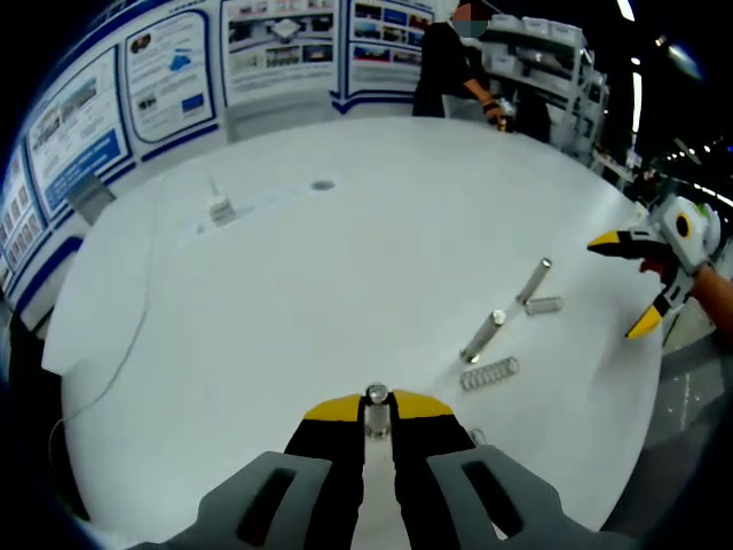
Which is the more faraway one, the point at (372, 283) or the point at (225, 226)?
The point at (225, 226)
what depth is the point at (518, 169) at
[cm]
53.8 centimetres
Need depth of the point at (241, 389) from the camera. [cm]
15.8 centimetres
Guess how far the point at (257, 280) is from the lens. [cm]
23.4 centimetres
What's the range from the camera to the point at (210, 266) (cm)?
24.6 centimetres
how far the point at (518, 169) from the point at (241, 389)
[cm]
75.3 centimetres
